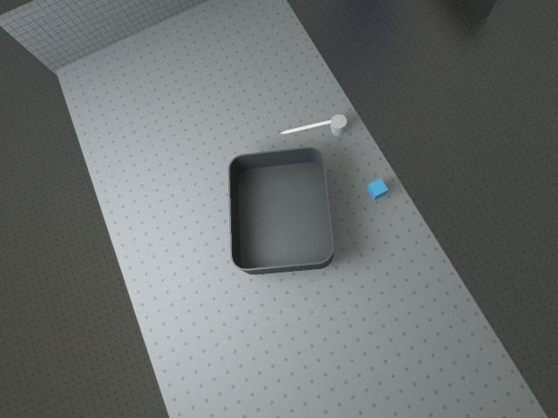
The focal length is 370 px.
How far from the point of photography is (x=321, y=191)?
0.94m

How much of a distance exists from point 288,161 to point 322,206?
0.15 metres

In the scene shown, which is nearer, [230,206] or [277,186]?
[230,206]

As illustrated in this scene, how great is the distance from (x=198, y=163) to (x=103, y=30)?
0.52 metres

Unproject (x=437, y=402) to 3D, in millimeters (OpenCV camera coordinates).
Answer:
(341, 418, 769)

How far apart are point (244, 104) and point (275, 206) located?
32.5 cm

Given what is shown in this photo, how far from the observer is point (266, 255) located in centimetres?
91.3

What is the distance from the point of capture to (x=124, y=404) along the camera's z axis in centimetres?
168.2

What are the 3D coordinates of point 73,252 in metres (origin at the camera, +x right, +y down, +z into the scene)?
(-1.046, 0.224, 1.931)

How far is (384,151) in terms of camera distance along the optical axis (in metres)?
1.85

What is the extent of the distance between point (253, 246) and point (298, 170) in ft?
0.77

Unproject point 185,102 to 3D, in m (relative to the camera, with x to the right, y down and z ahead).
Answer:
(-0.271, -0.311, 1.080)

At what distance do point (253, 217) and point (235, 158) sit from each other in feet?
0.51

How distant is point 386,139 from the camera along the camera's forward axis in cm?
186.5

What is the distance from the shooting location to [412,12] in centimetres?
206.6

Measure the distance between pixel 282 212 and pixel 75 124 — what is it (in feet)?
2.23

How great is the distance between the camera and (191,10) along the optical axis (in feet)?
3.86

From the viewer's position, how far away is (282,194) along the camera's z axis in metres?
0.95

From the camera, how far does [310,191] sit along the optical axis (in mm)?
944

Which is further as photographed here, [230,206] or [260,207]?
[260,207]
